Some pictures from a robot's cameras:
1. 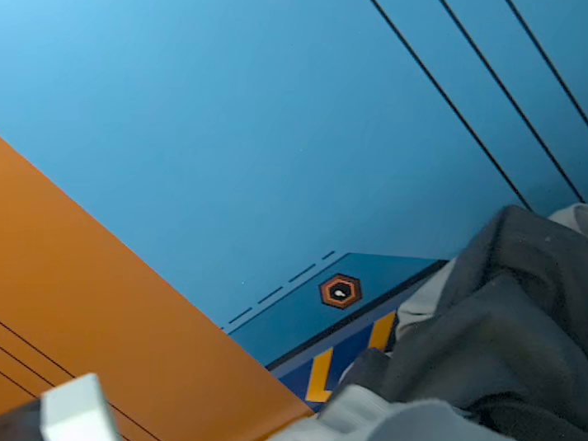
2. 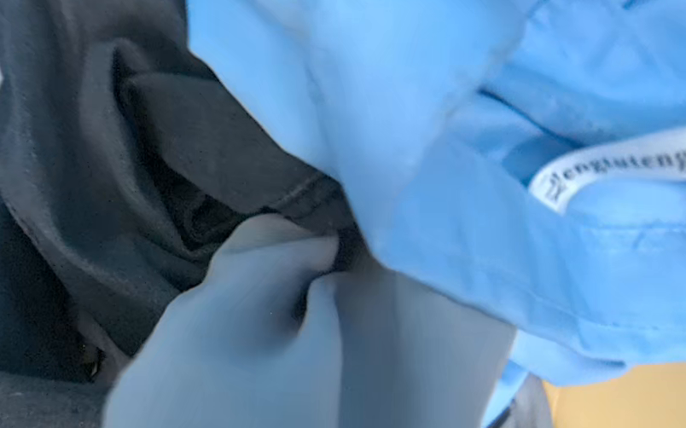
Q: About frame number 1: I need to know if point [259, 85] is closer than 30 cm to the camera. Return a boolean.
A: False
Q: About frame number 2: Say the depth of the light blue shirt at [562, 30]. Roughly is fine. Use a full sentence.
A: The distance between the lens and the light blue shirt at [562, 30] is 19 cm.
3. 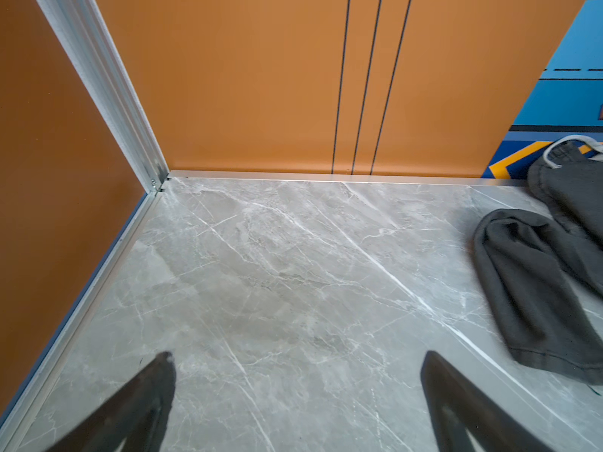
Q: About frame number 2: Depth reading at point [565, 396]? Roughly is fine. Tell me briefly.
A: Looking through the camera, point [565, 396] is about 23 cm away.
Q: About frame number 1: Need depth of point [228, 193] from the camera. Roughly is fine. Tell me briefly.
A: Point [228, 193] has a depth from the camera of 55 cm.
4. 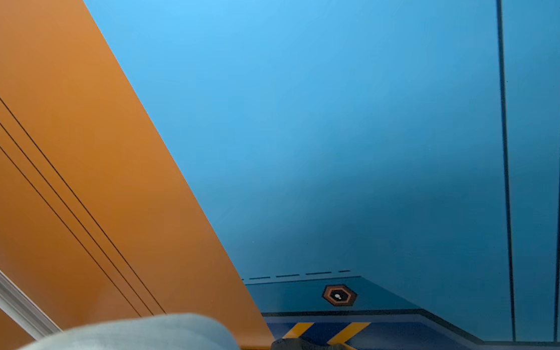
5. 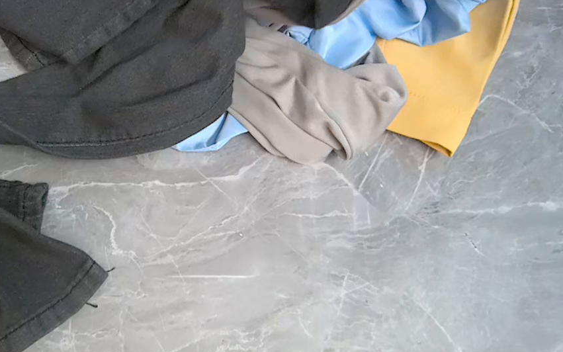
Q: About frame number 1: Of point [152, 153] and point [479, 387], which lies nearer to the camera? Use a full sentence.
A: For point [152, 153] versus point [479, 387], closer to the camera is point [479, 387].
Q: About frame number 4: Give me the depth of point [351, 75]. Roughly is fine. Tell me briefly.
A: Looking through the camera, point [351, 75] is about 33 cm away.
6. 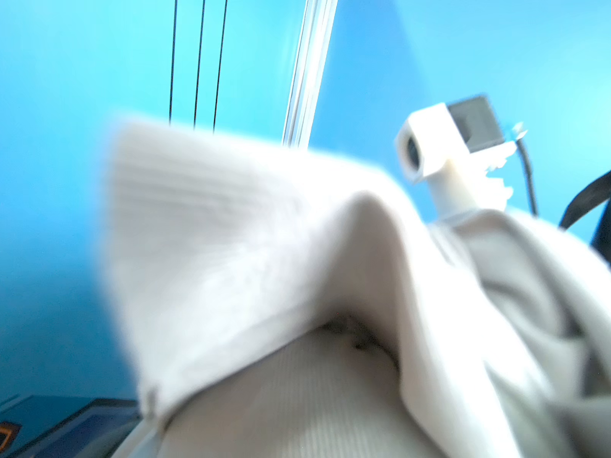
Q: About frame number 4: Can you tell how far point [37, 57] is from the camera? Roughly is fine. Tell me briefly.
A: In camera coordinates, point [37, 57] has a depth of 36 cm.
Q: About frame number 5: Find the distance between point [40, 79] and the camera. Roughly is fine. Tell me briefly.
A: The distance from the camera to point [40, 79] is 34 cm.
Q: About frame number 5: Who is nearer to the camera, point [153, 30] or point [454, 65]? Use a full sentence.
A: Of point [153, 30] and point [454, 65], the shallower in depth is point [153, 30].
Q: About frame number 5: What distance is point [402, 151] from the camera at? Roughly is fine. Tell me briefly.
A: Looking through the camera, point [402, 151] is about 43 cm away.
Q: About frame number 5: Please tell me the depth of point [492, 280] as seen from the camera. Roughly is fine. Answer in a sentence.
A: The distance from the camera to point [492, 280] comes out to 40 cm.
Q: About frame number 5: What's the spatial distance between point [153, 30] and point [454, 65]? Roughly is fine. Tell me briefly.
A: Point [153, 30] and point [454, 65] are 27 cm apart.
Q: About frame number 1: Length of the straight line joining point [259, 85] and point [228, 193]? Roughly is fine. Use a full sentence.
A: The segment joining point [259, 85] and point [228, 193] has a length of 11 cm.
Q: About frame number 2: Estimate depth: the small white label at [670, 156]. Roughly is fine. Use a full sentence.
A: Looking through the camera, the small white label at [670, 156] is about 16 cm away.
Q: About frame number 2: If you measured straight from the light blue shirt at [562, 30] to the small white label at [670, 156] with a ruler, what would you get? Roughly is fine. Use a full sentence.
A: The real-world distance between the light blue shirt at [562, 30] and the small white label at [670, 156] is approximately 5 cm.
